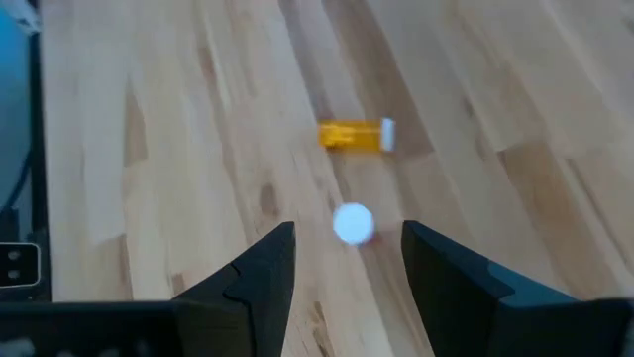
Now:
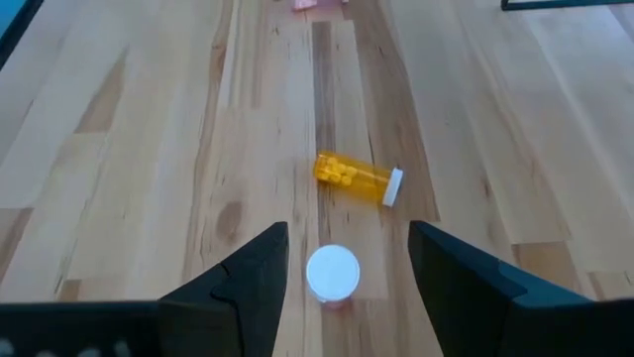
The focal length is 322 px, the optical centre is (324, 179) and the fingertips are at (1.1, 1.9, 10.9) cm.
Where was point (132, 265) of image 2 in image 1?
[210, 254]
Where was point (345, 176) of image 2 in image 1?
[347, 137]
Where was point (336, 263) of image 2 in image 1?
[354, 218]
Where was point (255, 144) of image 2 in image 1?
[265, 130]
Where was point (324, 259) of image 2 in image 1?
[345, 216]
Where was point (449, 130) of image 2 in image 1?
[425, 62]
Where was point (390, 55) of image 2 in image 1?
[356, 1]
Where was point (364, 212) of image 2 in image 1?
[370, 162]
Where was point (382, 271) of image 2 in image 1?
[397, 209]
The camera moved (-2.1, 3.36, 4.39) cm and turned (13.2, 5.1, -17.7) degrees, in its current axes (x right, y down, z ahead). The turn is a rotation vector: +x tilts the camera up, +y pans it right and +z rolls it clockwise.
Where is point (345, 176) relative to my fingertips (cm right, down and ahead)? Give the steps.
Match in image 1: (347, 137)
Lens distortion: small
Corrected for the turn = (347, 137) rotated by (-13.2, -5.1, 17.7) degrees = (319, 215)
Disparity in y = 215 - 176 = 39 px
Pixels from centre = 215 - 179 = 36 px
Depth = (focal length × move down - pixels from centre × move ahead) / disparity = (322 × 3.36 - 36 × 4.39) / 39 = (1081.92 - 158.04) / 39 = 923.88 / 39 = 23.7 cm
Right of the camera = (x - centre x) × depth / focal length = (345 - 324) × 23.7 / 322 = 1.5 cm
Down from the camera = (y - centre y) × depth / focal length = (176 - 179) × 23.7 / 322 = -0.2 cm
Offset = (right, down, depth) - fingertips = (1.5, -0.2, 23.7) - (1.1, 1.9, 10.9) = (0.4, -2.1, 12.8) cm
Between the fingers? no
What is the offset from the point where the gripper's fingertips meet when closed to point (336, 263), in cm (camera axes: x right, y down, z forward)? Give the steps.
Match in image 1: (354, 218)
Lens distortion: small
Corrected for the turn = (354, 218) rotated by (-13.2, -5.1, 17.7) degrees = (301, 299)
Disparity in y = 299 - 263 = 36 px
Pixels from centre = 299 - 179 = 120 px
Depth = (focal length × move down - pixels from centre × move ahead) / disparity = (322 × 3.36 - 120 × 4.39) / 36 = (1081.92 - 526.8) / 36 = 555.12 / 36 = 15.4 cm
Right of the camera = (x - centre x) × depth / focal length = (336 - 324) × 15.4 / 322 = 0.6 cm
Down from the camera = (y - centre y) × depth / focal length = (263 - 179) × 15.4 / 322 = 4.0 cm
Offset = (right, down, depth) - fingertips = (0.6, 4.0, 15.4) - (1.1, 1.9, 10.9) = (-0.5, 2.1, 4.5) cm
Between the fingers? no
